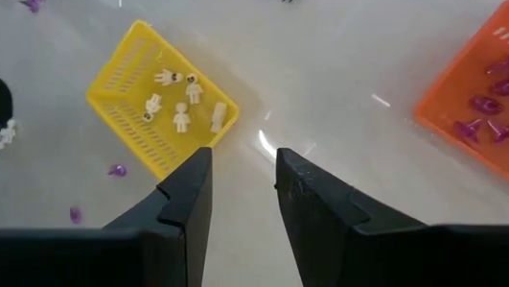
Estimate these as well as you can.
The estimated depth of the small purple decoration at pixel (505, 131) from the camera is 27.3 centimetres.
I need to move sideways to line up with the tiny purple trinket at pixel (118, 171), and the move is 14.6 centimetres left.
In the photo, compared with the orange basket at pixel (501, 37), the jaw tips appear lower.
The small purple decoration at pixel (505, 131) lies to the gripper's right.
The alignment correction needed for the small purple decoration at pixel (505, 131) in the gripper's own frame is 24.1 centimetres right and 5.7 centimetres down.
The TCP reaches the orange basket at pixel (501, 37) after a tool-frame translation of 23.3 centimetres right, 2.2 centimetres up and 17.8 centimetres forward.
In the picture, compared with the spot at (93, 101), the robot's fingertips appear lower.
